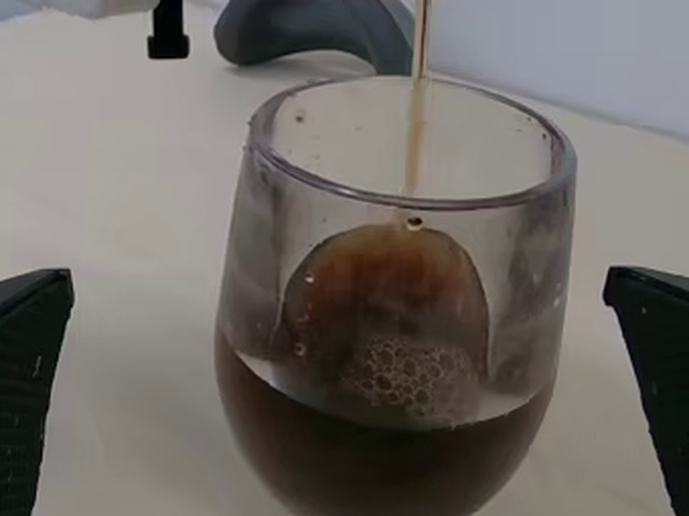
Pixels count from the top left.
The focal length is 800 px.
How much distance lies between the point at (25, 462) and the point at (152, 492), point to point? Use meters.
0.199 m
How much distance lies between the point at (681, 502) and the point at (270, 468), point to point? Use meters.
0.088 m
How much distance lies between the point at (250, 369) and the point at (556, 150), point to point? Use meters.
0.074 m
Where along the depth axis is the point at (250, 369), counting from the camera? Use meters.
0.156 m
Which is farther from the spot the photo was taken from, the point at (556, 150) or the point at (681, 502)?
the point at (556, 150)
Which one's further back, the point at (152, 492) or the point at (25, 462)?
the point at (152, 492)
